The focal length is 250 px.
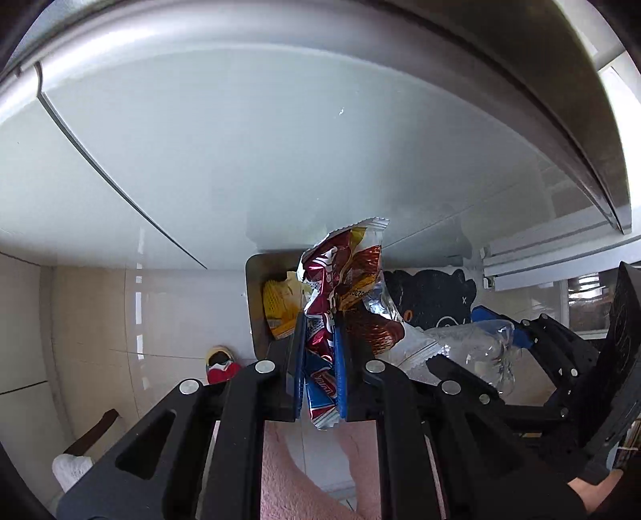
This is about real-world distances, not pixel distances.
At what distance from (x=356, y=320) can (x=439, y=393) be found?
7.0cm

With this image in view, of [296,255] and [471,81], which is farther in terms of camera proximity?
[296,255]

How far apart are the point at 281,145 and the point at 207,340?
0.698m

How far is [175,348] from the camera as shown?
63.7 centimetres

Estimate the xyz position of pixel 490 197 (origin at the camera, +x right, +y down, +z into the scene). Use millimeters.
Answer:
(189, -68, 223)

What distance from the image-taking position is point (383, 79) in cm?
9.0

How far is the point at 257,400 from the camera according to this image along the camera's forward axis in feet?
0.199

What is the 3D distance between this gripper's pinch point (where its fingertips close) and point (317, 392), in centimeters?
4.2

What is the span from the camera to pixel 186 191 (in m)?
0.190

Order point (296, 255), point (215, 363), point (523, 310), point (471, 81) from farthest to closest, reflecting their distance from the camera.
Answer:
1. point (523, 310)
2. point (215, 363)
3. point (296, 255)
4. point (471, 81)

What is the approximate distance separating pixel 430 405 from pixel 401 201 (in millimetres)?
216

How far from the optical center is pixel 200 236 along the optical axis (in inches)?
12.91

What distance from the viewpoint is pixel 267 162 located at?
16.3 centimetres

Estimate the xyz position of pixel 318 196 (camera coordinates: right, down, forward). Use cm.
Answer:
(-0.2, -5.8, 22.7)

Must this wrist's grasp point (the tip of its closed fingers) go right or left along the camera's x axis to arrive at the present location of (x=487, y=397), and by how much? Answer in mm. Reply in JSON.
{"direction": "right", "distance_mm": 53}

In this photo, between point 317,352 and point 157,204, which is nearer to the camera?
point 317,352

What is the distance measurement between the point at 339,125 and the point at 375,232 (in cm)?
6.6

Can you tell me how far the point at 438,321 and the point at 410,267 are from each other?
278mm

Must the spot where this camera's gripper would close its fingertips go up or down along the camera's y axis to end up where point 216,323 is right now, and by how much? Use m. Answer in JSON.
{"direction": "down", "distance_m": 0.166}

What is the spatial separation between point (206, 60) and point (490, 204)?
311 millimetres

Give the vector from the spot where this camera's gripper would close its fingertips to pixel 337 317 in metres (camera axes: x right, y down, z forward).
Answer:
(0.008, -0.007, -0.018)

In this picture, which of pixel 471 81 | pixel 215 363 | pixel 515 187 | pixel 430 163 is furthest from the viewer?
pixel 215 363

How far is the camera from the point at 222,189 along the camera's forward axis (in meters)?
0.195

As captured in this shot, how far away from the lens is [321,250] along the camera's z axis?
11.1 cm

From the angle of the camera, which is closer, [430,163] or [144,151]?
[144,151]

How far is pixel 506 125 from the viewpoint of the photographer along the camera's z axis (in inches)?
4.17

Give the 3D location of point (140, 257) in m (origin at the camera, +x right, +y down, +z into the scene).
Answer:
(-0.403, 0.000, 0.446)
